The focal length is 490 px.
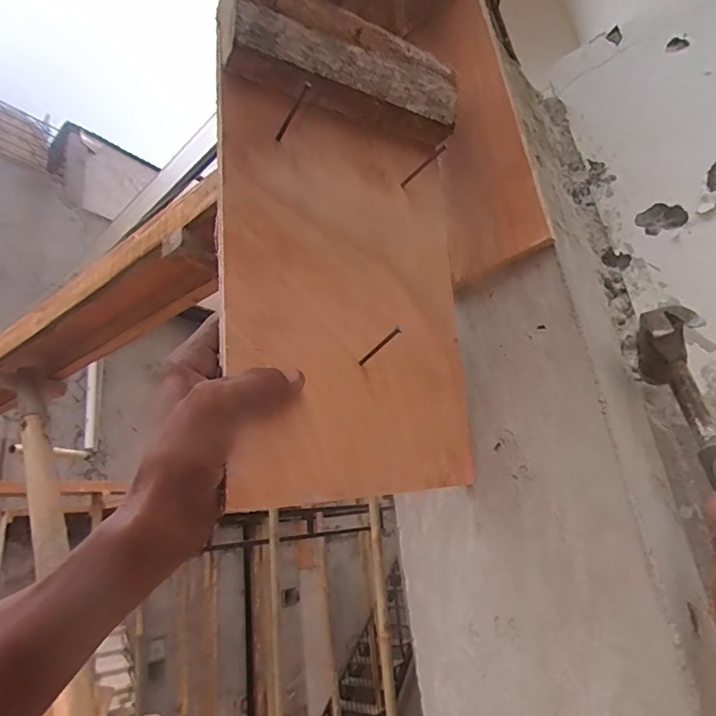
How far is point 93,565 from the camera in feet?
0.82

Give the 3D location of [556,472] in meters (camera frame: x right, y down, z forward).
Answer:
(0.130, 0.075, 0.320)

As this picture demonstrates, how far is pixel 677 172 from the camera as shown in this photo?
0.43 m

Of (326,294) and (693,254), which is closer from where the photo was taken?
(326,294)

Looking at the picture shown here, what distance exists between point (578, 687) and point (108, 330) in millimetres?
1312

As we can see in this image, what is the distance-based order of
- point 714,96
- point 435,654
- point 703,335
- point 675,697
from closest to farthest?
point 675,697
point 435,654
point 703,335
point 714,96

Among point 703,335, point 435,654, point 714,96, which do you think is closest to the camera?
point 435,654

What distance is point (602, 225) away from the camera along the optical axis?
1.494 feet

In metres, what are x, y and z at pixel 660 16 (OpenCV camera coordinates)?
(0.289, -0.326, 0.468)

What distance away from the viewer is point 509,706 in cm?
31.5

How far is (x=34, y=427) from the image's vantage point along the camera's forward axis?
1265mm

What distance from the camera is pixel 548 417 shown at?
331 millimetres

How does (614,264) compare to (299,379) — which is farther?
(614,264)

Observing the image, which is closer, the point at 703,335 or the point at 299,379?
the point at 299,379

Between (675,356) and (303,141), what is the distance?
0.29 m

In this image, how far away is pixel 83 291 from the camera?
1.01m

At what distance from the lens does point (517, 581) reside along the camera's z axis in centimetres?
32.5

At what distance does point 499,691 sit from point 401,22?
541 mm

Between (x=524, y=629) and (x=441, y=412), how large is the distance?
0.15 metres

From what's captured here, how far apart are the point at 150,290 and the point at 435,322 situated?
0.89 metres

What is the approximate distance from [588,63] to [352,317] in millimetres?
416

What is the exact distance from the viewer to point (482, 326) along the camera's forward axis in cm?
37.8

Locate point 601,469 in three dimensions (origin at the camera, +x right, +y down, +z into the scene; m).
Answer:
(0.149, 0.069, 0.301)
